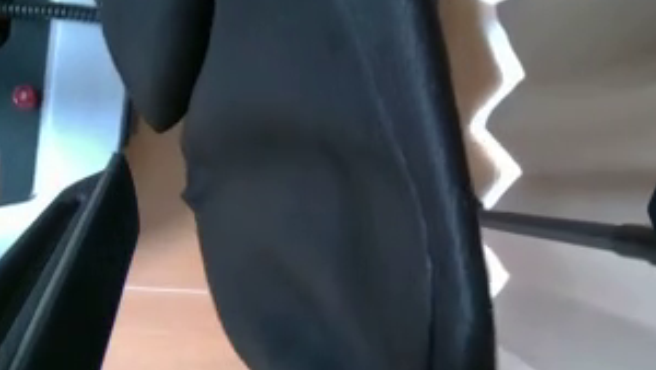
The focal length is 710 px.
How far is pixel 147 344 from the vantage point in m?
1.169

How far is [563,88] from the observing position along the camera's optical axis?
1.016 meters

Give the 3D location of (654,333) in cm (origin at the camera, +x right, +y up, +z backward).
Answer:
(38.5, -17.6, -81.0)

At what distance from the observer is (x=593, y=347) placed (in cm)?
93.9

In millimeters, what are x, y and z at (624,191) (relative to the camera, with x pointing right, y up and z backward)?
(366, -9, -862)

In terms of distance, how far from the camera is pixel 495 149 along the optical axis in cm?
123.7

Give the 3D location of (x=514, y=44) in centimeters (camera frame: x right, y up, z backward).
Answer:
(31.2, 23.2, -117.9)

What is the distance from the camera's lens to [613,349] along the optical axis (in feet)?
2.938

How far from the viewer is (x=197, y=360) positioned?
3.897 ft

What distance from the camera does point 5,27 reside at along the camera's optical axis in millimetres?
913

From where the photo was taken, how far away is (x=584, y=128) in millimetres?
950

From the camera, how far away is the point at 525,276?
1.139m
